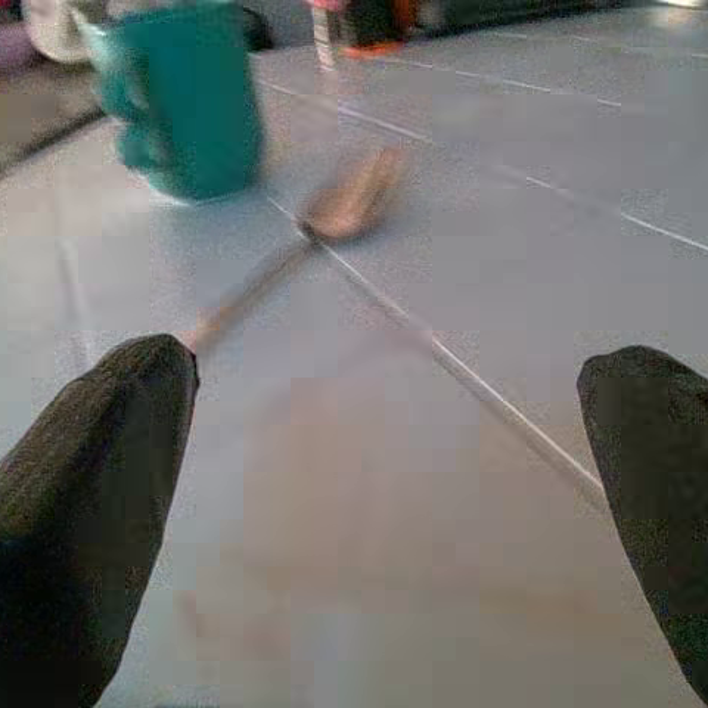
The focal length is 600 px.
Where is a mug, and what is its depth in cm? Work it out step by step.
Position in the image: (183, 96)
Opposite edges: (116, 119), (254, 85)
Size in pixels = √((254 − 116)² + (119 − 85)²) = 142 px
True size ≈ 7.2 cm
Depth = focal length × true size / size in pixels = 600 × 7.2 / 142 = 30.4 cm
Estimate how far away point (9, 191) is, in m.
0.442
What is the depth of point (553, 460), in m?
0.147
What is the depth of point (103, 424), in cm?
6.9
